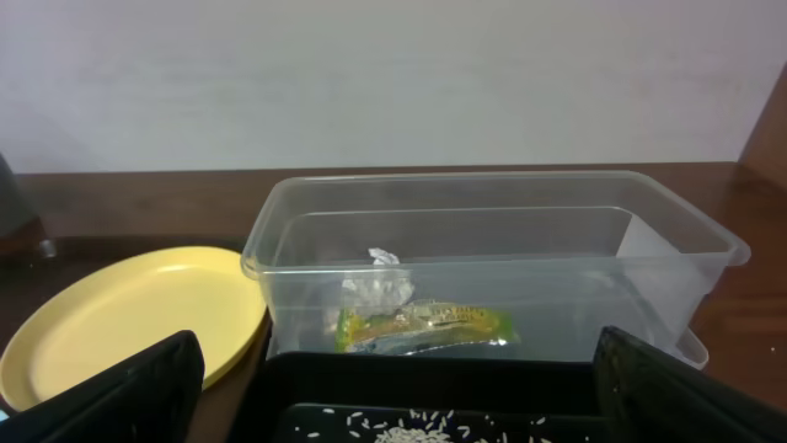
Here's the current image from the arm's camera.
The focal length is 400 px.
Tell me the sideways offset of the yellow plate at (176, 289) relative to the end effector. Measure in centimetres. Answer in a sentence.
Lining my fingers up with the yellow plate at (176, 289) takes a sideways move of 20.0 cm left.

Is the gripper going to be short of the yellow plate at (176, 289) even after moving 12 cm in the direction it points?
Yes.

